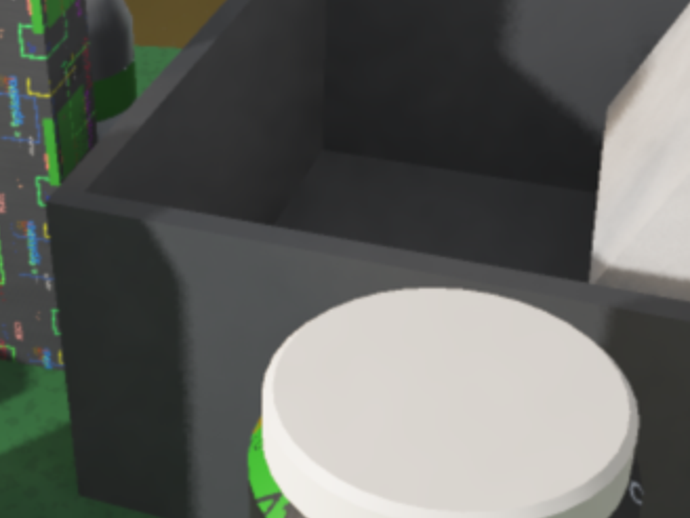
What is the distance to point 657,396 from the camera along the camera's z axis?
0.383 metres

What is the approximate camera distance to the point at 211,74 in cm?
50.4

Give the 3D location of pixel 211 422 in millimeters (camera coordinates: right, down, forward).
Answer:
(-42, 51, 437)

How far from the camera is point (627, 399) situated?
0.956 ft

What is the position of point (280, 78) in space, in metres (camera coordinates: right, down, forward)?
(-0.027, -0.075, 0.586)

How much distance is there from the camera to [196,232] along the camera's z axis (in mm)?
398

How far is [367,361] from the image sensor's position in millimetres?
299

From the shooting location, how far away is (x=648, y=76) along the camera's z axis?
0.541 metres

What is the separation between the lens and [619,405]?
0.950 ft

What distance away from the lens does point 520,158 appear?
64.5 cm

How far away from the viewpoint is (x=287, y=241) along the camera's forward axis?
1.292 feet
